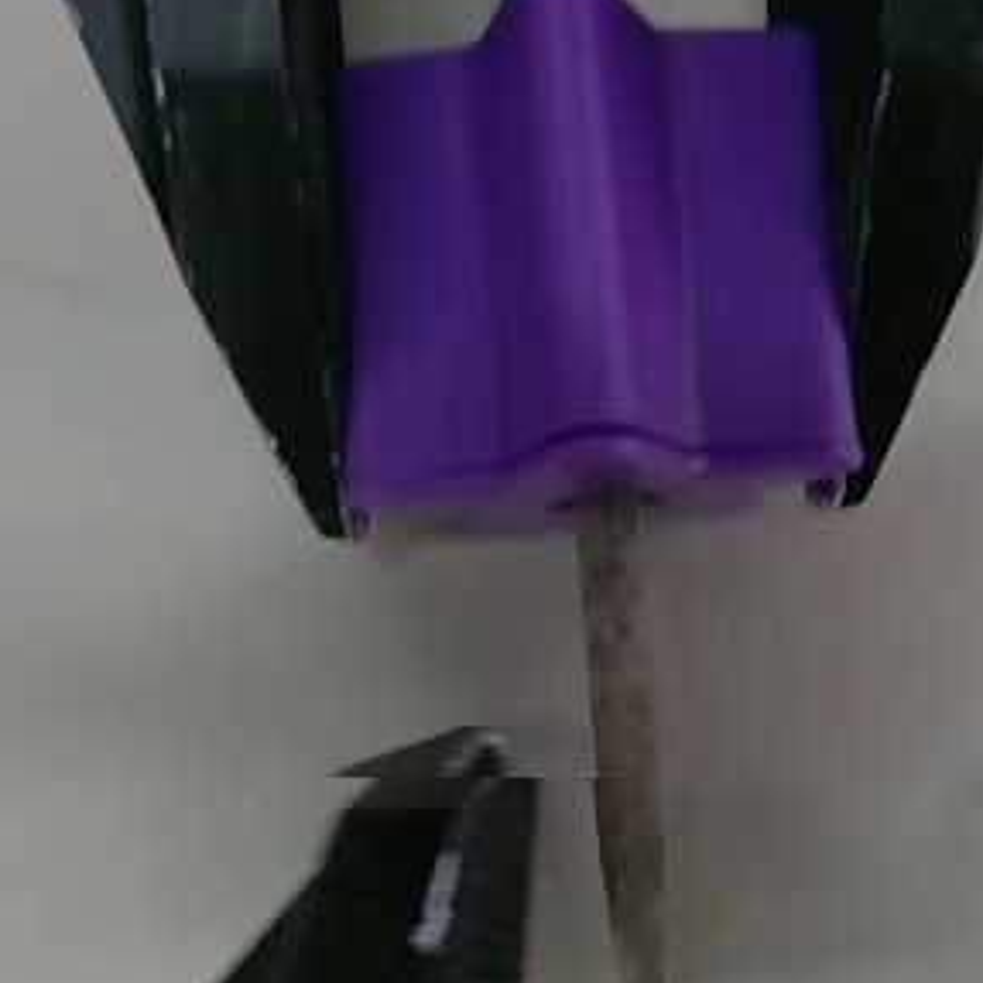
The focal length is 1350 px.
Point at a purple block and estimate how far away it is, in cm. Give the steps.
Pixel: (590, 227)
Edge pixels: (352, 258), (823, 220)
Apparent size = √((823 - 352)² + (258 - 220)²) = 473 px
Physical size ≈ 2.8 cm
Depth = focal length · physical size / apparent size = 1350 · 2.8 / 473 = 8.0 cm
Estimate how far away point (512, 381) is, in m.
0.077
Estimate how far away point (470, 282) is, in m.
0.078
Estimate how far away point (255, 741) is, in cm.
10.1
